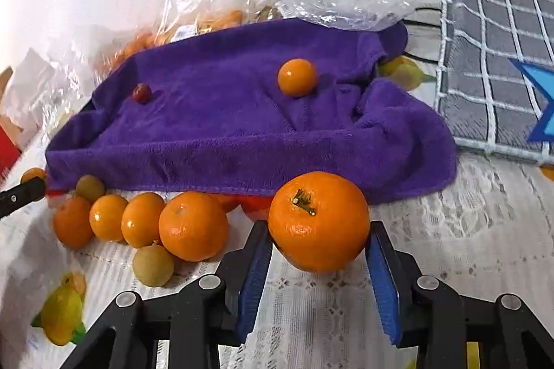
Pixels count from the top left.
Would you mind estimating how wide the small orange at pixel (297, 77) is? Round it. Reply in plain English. The width across the small orange at pixel (297, 77) works out to 3cm.
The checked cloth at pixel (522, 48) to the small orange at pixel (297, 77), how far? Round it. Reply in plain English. The actual distance between the checked cloth at pixel (522, 48) and the small orange at pixel (297, 77) is close to 22cm.
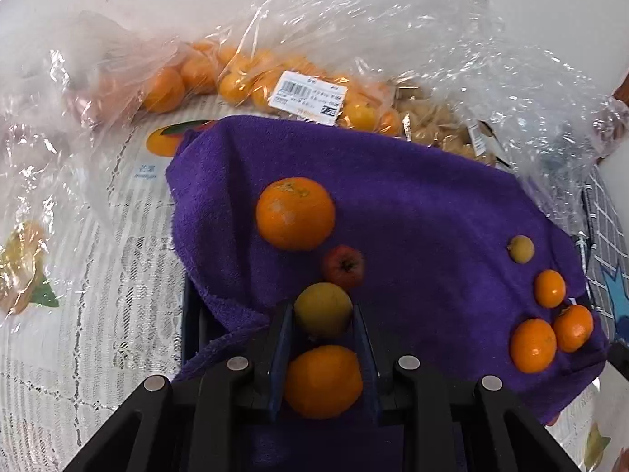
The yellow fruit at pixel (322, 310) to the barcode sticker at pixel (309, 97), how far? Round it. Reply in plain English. The actual distance between the yellow fruit at pixel (322, 310) and the barcode sticker at pixel (309, 97) is close to 17cm.
